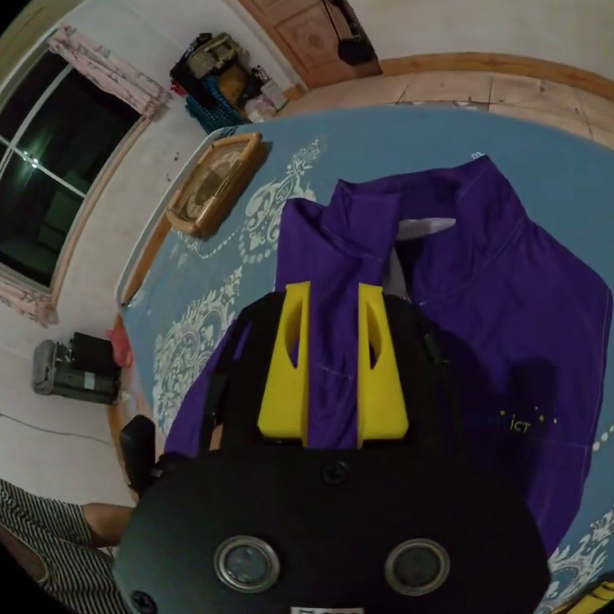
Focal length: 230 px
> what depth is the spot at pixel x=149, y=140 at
72.8 inches.
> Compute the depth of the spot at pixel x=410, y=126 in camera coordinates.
12.7 inches.
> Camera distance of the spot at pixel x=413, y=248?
9.8 inches.
